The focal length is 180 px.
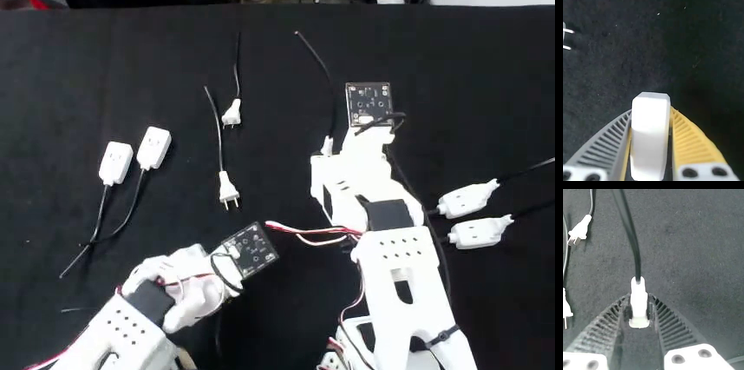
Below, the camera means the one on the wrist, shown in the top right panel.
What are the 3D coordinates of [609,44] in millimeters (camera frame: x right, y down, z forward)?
(-34, -36, 138)

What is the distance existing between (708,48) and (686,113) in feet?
0.160

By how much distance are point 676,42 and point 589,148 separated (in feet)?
0.293

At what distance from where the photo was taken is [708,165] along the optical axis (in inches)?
3.09

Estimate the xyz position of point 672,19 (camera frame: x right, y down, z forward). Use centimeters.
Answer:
(1.4, -5.2, 12.9)

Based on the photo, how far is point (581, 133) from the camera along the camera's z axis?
0.147m

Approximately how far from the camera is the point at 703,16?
0.125m

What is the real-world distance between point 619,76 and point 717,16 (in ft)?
0.273

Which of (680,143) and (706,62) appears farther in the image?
(706,62)

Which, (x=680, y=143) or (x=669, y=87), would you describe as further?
(x=669, y=87)

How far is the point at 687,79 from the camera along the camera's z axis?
12.9 cm

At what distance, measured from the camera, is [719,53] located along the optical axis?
12.5cm

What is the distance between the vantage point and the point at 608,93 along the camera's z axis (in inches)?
5.55

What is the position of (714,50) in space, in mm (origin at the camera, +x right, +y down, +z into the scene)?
(42, -28, 125)

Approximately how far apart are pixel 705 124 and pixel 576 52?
115 mm

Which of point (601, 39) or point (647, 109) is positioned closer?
point (647, 109)

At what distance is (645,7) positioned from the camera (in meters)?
0.132

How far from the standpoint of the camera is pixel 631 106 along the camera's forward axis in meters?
0.138

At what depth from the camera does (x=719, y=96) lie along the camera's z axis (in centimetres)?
12.6

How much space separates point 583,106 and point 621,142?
66 mm

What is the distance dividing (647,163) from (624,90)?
0.186 feet
